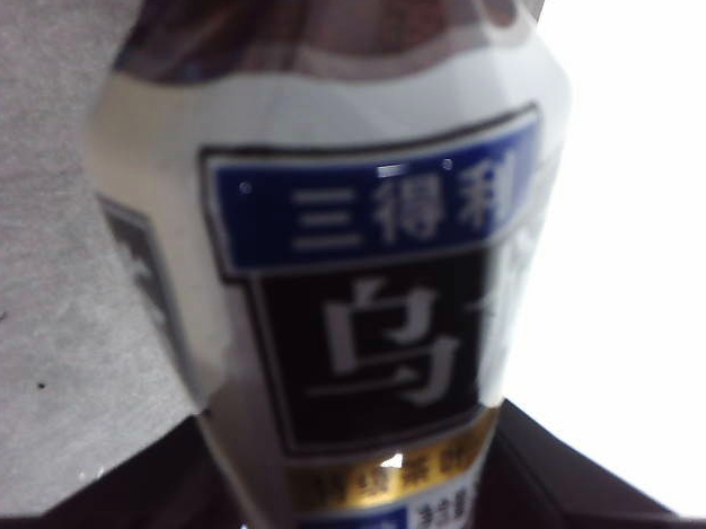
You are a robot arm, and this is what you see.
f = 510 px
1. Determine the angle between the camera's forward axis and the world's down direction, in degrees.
66°.
